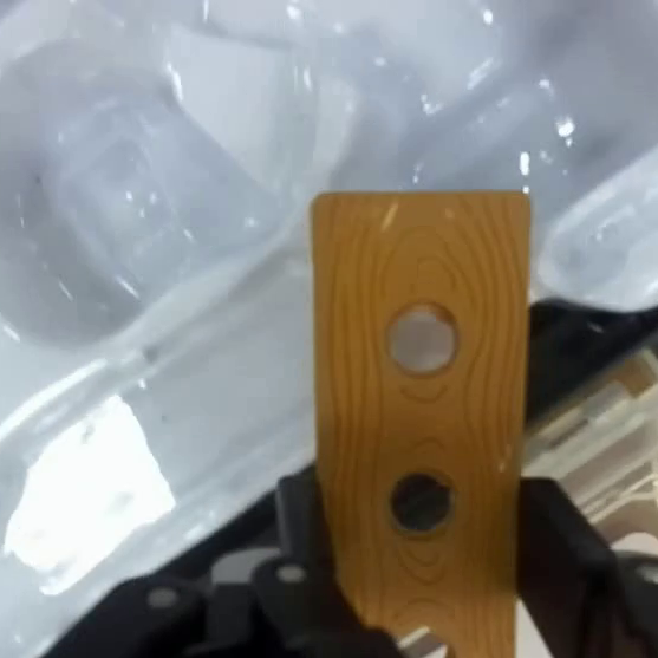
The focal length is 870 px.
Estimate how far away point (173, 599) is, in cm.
11.7
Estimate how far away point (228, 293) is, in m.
0.20
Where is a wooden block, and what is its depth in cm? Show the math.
Location: (421, 255)
Opposite edges: (420, 194), (420, 626)
Size in the image = 626 - 194 = 432 px
True size ≈ 7.9 cm
Distance from the camera = focal length × true size / size in the image = 870 × 7.9 / 432 = 15.9 cm
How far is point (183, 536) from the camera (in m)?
0.21
